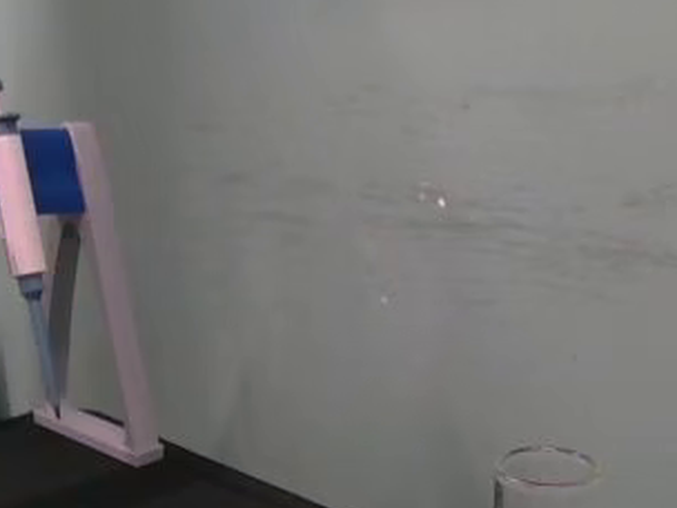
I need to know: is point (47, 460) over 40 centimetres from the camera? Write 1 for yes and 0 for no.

1

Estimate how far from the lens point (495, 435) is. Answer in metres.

0.875 metres or so.

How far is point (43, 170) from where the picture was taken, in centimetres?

Close to 72.8 centimetres.

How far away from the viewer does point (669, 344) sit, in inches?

I'd say 28.3 inches.

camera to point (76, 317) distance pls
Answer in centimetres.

Looks like 146.9 centimetres.

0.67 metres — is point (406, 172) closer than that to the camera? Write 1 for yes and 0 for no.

0

